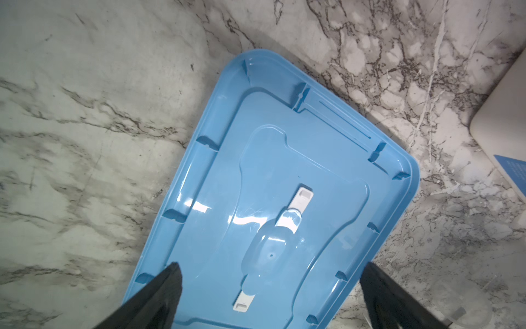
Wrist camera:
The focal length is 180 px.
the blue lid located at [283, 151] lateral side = Right.
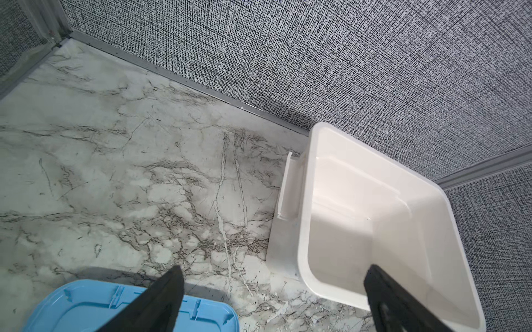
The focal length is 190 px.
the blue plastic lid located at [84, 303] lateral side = Left.
